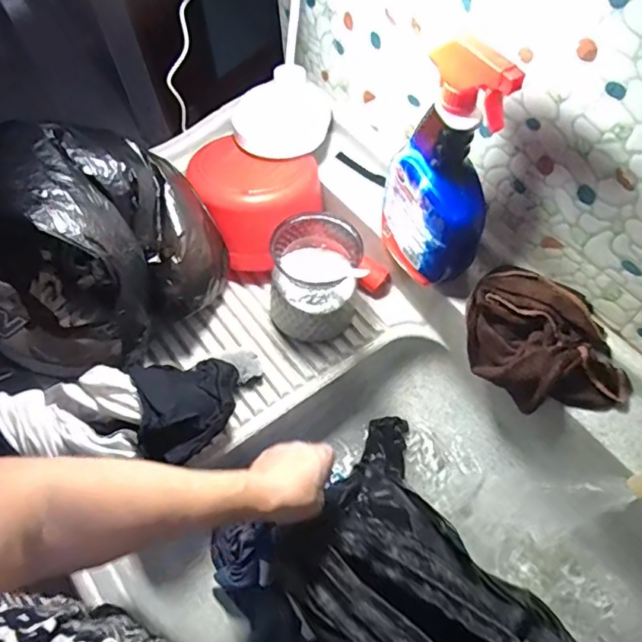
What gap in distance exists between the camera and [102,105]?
1.867 meters

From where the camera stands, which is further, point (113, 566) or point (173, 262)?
point (173, 262)

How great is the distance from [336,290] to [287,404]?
0.470 ft

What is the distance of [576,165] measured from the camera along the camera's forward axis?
496mm

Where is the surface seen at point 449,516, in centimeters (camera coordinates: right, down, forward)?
(16.1, 24.4, 68.7)

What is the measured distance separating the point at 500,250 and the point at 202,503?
1.419 feet

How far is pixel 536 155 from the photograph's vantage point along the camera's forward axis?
52.8 centimetres

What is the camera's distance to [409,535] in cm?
58.8

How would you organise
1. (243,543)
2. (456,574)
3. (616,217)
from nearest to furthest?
(616,217), (456,574), (243,543)

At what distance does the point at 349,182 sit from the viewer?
761 millimetres

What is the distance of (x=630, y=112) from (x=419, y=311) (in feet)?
1.140

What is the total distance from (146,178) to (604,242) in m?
0.461

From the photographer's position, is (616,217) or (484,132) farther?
(484,132)

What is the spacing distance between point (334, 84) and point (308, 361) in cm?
37.9

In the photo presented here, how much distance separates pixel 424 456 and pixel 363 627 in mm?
262

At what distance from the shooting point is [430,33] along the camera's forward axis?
0.545 meters

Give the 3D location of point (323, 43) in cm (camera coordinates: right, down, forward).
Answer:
(0.3, -35.7, 70.7)

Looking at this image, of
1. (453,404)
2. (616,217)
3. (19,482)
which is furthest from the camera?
(453,404)

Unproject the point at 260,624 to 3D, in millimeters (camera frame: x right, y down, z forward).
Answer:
(-67, 337, 610)

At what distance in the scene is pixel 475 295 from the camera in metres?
0.605

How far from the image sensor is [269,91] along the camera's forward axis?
29.44 inches

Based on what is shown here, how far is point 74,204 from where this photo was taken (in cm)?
49.6

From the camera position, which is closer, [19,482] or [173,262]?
[19,482]
